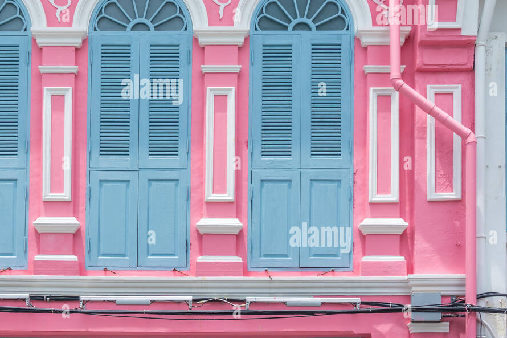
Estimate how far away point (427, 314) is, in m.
8.594
